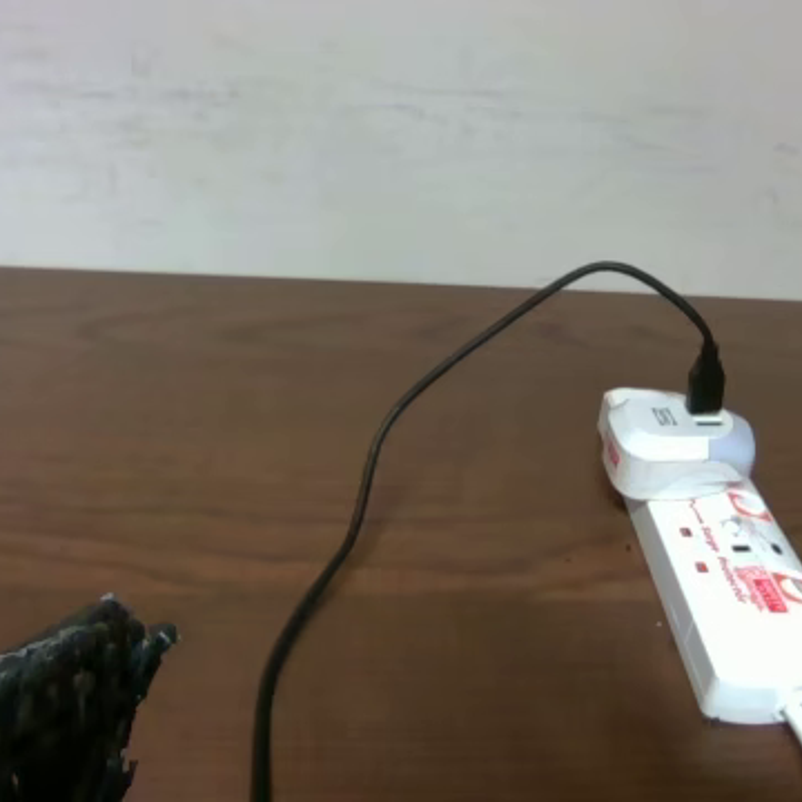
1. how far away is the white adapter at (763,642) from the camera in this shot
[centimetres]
28.1 centimetres
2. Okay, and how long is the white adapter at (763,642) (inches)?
6.0 inches
